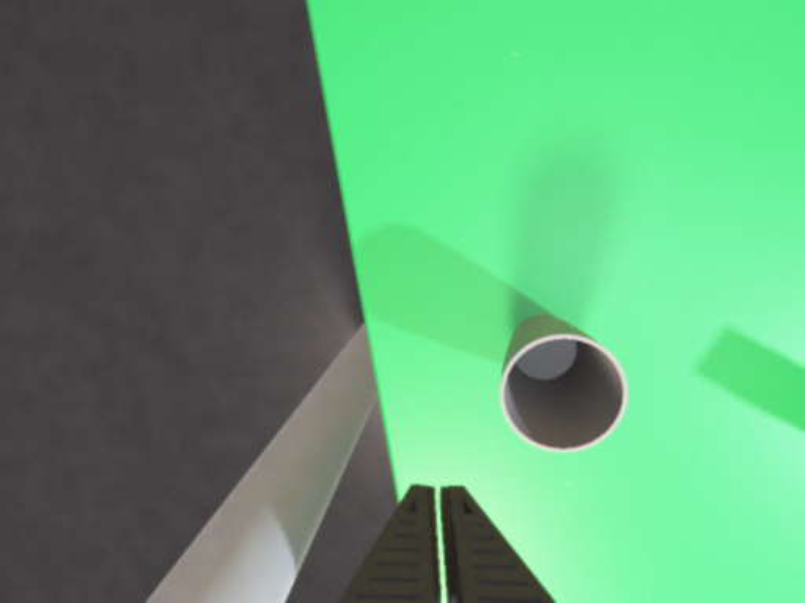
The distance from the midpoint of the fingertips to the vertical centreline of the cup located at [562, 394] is 1.7 in.
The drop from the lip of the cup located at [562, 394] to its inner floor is 2.4 in.
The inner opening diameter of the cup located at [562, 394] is 1.7 in.
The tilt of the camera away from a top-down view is 14°.
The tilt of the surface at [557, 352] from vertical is 90°.
